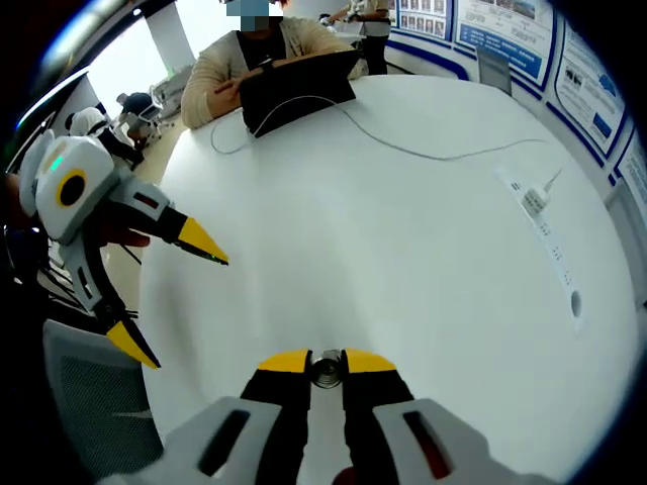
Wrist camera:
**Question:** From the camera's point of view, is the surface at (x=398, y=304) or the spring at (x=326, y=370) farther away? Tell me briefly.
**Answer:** My answer is the surface at (x=398, y=304).

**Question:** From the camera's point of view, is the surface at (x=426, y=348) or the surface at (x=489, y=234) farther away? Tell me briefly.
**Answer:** My answer is the surface at (x=489, y=234).

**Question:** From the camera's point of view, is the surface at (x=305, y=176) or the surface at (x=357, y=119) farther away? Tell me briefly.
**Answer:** My answer is the surface at (x=357, y=119).

